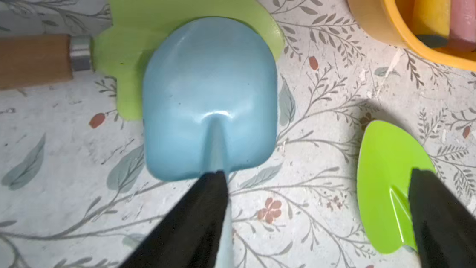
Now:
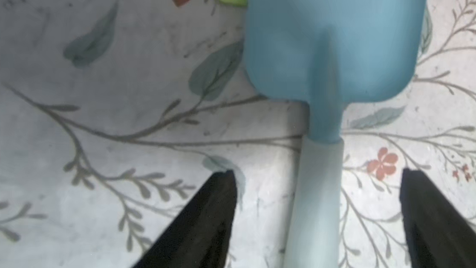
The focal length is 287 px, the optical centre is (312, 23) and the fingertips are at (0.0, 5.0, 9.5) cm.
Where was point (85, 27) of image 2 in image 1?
[19, 158]
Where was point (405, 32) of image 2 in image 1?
[266, 113]
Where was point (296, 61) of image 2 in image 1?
[190, 148]
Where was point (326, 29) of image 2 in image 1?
[207, 125]
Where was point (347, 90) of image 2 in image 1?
[230, 163]
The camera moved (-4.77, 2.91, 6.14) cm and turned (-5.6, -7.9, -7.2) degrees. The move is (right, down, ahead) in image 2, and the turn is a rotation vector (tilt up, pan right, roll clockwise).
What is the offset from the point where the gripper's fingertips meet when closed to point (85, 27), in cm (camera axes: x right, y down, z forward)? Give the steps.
Match in image 1: (19, 158)
Lens distortion: small, but non-square pixels can throw off triangulation
Depth ~ 10.4 cm
Right of the camera = (x - centre x) * depth / focal length = (85 - 312) * 10.4 / 287 = -8.2 cm
Down from the camera = (y - centre y) * depth / focal length = (27 - 23) * 10.4 / 287 = 0.1 cm
From the fingertips = (right, down, depth) - fingertips = (-8.2, 0.1, 10.4) - (0.0, 5.0, 9.5) = (-8.2, -4.9, 0.9) cm
If I closed now, would that point be between the fingertips? no
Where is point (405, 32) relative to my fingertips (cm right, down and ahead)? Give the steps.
Match in image 1: (266, 113)
Lens distortion: small
Without the rotation = (266, 113) rotated by (5.6, 7.9, 7.2) degrees = (298, 78)
Disparity in x = 298 - 405 = -107 px
Pixels from centre = 298 - 312 = -14 px
Depth = (focal length * move right - pixels from centre * move ahead) / disparity = (287 * (-4.77) - (-14) * 6.14) / (-107) = (-1368.99 - (-85.96)) / (-107) = -1283.03 / (-107) = 12.0 cm
Right of the camera = (x - centre x) * depth / focal length = (405 - 312) * 12.0 / 287 = 3.9 cm
Down from the camera = (y - centre y) * depth / focal length = (32 - 23) * 12.0 / 287 = 0.4 cm
From the fingertips = (right, down, depth) - fingertips = (3.9, 0.4, 12.0) - (0.0, 5.0, 9.5) = (3.9, -4.6, 2.5) cm
If I closed now, would that point be between the fingertips? no
